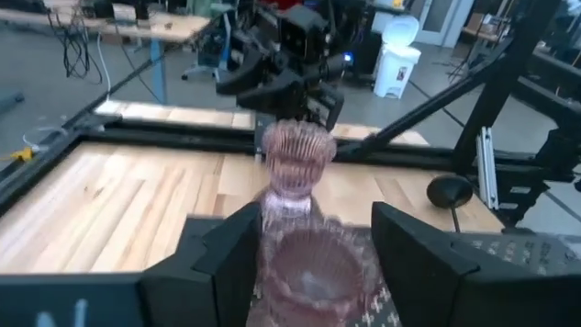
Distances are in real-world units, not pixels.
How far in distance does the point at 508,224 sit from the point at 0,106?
304.6 cm

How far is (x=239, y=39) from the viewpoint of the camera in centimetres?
37.5

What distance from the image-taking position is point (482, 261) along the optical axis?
2.49 inches

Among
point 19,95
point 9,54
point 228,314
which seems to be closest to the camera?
point 228,314

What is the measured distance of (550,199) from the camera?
2.17 meters

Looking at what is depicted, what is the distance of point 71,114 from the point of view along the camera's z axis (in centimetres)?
223.4

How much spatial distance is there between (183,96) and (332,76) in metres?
2.47

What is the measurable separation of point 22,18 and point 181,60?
204.9cm

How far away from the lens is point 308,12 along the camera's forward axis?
34.4 cm

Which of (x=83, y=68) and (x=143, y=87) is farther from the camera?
(x=143, y=87)

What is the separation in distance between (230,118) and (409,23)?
335.6 centimetres

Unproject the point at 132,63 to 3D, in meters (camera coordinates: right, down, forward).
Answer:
(-1.602, -1.011, 3.004)

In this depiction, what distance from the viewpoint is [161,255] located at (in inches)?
13.69

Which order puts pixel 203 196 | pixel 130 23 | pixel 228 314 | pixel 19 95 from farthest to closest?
pixel 19 95 > pixel 130 23 > pixel 203 196 > pixel 228 314

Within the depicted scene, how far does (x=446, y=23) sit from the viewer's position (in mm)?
4649

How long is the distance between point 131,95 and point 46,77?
1003mm

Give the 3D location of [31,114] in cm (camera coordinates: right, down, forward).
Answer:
(-190.4, -36.1, 217.0)

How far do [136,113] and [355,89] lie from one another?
330.7cm

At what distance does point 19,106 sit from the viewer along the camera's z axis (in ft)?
7.34

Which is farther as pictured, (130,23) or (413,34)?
(413,34)

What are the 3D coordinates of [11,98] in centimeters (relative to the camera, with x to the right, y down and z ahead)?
(-213.9, -49.6, 226.7)

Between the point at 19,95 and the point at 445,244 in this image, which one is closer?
the point at 445,244

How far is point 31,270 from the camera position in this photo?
0.31 meters
